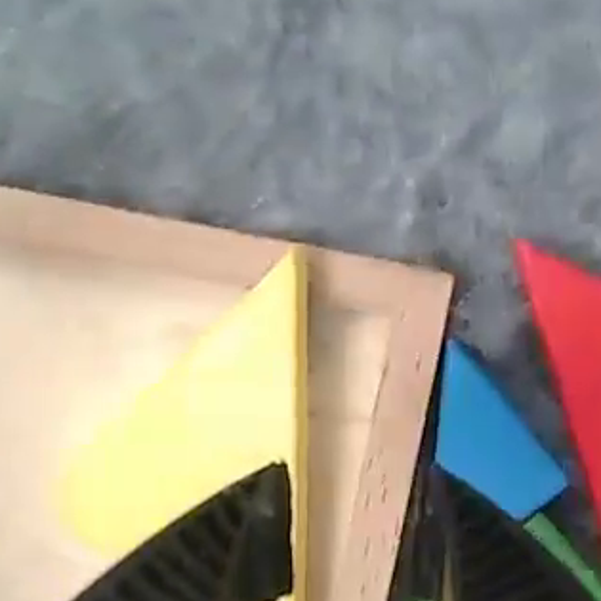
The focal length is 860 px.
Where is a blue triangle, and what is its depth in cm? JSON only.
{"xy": [487, 447], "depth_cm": 15.8}
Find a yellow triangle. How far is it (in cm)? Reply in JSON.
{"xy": [224, 414], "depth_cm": 16.1}
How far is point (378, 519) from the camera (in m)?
0.17
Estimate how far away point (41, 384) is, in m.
0.17
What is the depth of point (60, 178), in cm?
16.5
